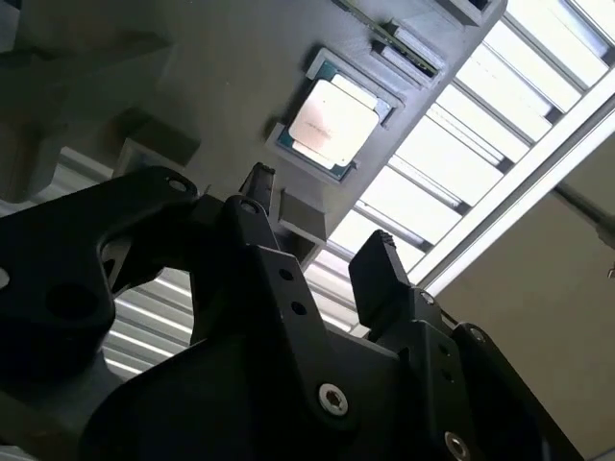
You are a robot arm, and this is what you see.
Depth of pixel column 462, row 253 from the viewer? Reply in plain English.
Roughly 29.2 centimetres.
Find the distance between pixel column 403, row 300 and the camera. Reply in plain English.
Its depth is about 11.8 centimetres.
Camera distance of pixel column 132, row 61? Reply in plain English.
Somewhere near 16.0 centimetres.
